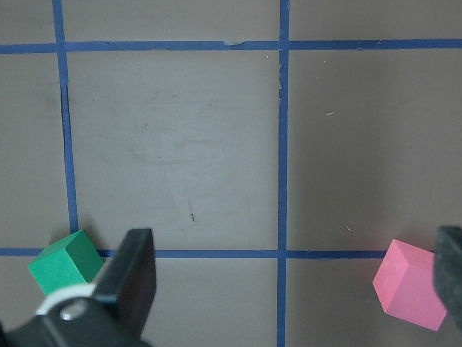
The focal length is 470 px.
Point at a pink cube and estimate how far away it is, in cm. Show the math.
Pixel: (410, 285)
Opposite edges: (401, 319), (427, 250)
Size in pixels = sqrt((427 - 401)**2 + (319 - 250)**2) = 74 px
Physical size ~ 8.0 cm
Depth = focal length * physical size / size in pixels = 470 * 8.0 / 74 = 50.8 cm
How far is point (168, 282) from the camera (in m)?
0.547
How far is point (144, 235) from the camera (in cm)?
13.7
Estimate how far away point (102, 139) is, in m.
0.517
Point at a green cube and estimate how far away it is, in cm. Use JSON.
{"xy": [66, 260], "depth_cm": 48.3}
